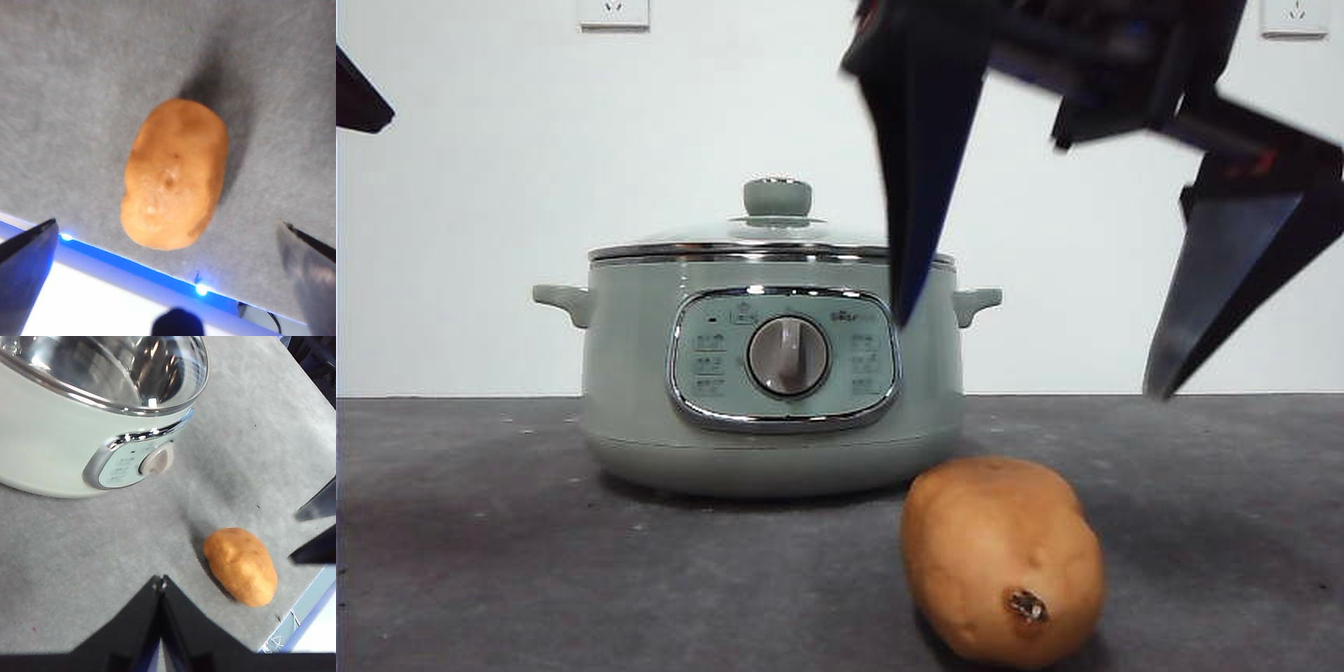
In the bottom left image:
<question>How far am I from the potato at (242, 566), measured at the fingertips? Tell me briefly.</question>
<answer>The straight-line distance between the gripper tips and the potato at (242, 566) is 25.3 cm.</answer>
